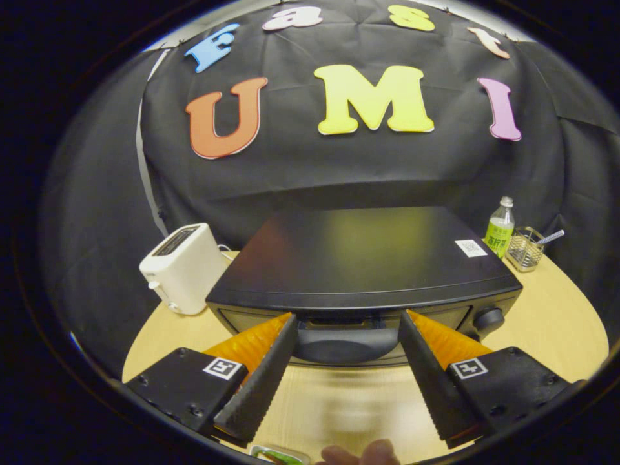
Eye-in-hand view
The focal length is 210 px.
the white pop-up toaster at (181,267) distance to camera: 0.355 m
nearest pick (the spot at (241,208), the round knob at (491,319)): the round knob at (491,319)
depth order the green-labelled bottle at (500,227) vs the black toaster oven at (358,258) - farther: the green-labelled bottle
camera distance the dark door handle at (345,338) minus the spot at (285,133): -0.415 m
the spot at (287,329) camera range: 0.124 m
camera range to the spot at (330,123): 0.521 m
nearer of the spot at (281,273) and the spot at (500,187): the spot at (281,273)
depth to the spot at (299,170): 0.579 m
